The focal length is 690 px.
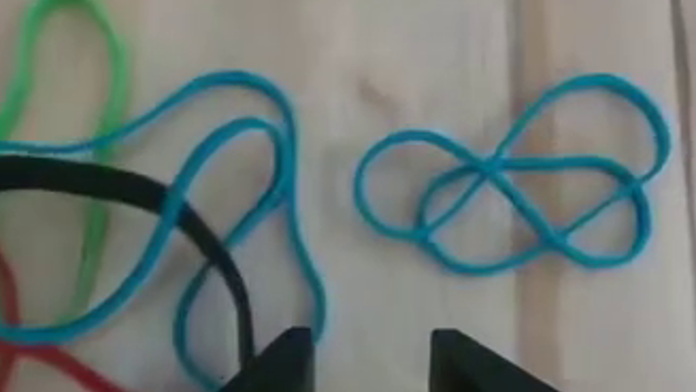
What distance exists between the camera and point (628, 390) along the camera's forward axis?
153mm

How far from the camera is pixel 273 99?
0.160 m

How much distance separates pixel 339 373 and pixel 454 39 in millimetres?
84

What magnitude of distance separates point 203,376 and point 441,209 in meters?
0.064

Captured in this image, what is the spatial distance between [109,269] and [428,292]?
0.227 ft

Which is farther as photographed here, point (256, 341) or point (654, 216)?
point (654, 216)

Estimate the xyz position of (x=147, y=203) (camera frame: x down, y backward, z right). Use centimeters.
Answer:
(0.2, -14.8, -4.3)

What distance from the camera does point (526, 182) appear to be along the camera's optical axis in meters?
0.164

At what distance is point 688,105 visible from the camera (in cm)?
17.6

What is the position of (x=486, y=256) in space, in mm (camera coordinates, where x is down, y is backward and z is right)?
(14, -157, 31)

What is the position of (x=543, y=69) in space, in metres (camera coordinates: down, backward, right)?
(-0.030, -0.172, 0.047)

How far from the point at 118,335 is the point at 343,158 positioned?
6.2cm

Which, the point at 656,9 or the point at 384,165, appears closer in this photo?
the point at 384,165

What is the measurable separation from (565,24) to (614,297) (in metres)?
0.068

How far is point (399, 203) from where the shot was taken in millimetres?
158

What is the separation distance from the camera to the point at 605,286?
159mm

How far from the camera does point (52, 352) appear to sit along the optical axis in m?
0.138

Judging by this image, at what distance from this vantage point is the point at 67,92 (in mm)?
154

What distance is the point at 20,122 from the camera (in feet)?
0.494

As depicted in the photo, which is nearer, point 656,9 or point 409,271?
point 409,271

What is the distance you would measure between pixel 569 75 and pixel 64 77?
0.389ft
